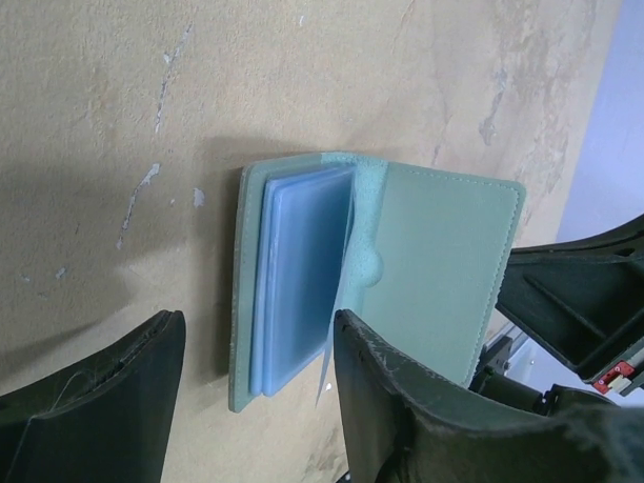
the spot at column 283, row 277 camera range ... 18 centimetres
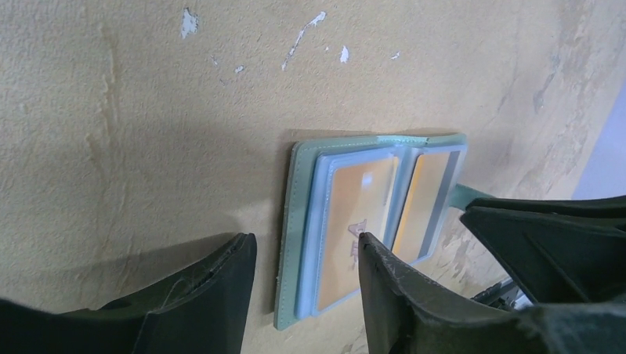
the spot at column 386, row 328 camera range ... 9 centimetres
